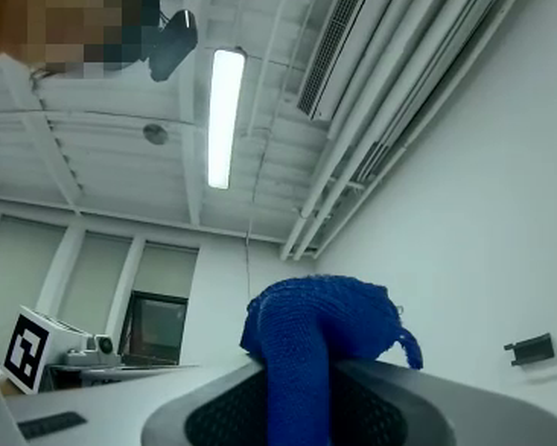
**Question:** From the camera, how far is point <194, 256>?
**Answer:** 9.6 feet

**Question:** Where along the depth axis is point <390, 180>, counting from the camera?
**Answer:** 5.8 feet

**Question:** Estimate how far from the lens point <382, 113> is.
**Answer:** 4.5 feet

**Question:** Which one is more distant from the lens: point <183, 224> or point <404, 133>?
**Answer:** point <183, 224>

